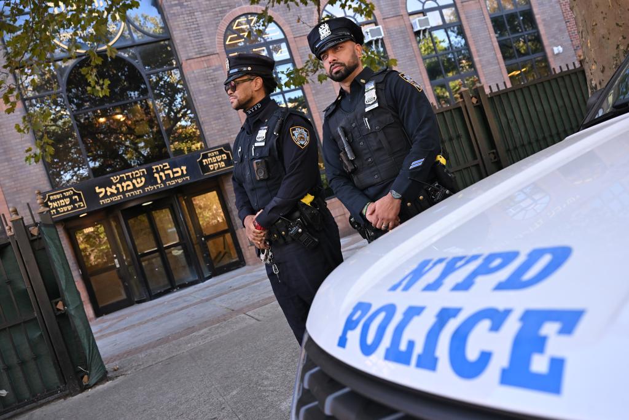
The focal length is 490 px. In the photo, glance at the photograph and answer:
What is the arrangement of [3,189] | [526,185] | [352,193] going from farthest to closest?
[3,189] > [352,193] > [526,185]

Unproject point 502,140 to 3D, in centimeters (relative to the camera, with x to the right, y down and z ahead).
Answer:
(294, -108, 764)

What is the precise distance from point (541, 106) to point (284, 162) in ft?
21.7

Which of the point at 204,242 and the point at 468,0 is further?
the point at 468,0

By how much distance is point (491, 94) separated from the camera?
7645 mm

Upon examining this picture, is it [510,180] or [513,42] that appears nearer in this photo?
[510,180]

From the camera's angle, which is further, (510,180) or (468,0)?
(468,0)

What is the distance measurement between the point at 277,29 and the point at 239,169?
10.5 meters

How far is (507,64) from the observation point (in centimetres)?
1515

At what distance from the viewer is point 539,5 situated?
51.4 ft

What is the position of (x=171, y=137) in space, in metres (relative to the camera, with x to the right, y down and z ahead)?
(-3.38, -1.72, 11.58)

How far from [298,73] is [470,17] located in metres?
9.77

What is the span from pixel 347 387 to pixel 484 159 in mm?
7138

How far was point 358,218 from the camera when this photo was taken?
2.72 m

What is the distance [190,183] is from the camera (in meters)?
11.5

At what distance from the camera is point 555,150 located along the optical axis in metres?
1.74

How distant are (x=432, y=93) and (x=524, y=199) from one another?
44.3ft

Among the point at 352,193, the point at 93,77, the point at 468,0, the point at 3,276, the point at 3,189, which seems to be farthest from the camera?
the point at 468,0

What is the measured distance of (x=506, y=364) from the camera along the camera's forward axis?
68 centimetres

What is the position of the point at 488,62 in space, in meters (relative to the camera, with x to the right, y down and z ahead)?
(5.24, -4.46, 14.78)

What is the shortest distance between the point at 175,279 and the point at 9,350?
7413 mm

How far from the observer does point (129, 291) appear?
37.7ft

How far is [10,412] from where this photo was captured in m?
4.36
